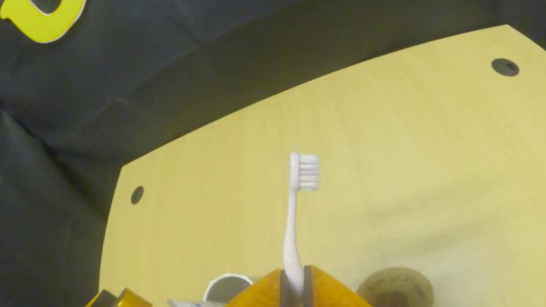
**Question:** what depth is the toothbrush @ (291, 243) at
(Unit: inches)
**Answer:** Around 5.7 in.

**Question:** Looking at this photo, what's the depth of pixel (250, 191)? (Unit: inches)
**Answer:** Around 17.9 in.

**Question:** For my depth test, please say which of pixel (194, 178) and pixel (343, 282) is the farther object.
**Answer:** Pixel (194, 178).

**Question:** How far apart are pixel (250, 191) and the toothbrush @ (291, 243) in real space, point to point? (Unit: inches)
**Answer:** Around 12.3 in.

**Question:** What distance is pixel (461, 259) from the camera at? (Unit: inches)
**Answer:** Around 8.8 in.

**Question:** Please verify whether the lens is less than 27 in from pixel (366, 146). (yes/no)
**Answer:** Yes.

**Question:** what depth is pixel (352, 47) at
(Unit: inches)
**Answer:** Around 19.8 in.

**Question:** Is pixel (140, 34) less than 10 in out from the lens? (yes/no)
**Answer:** No.

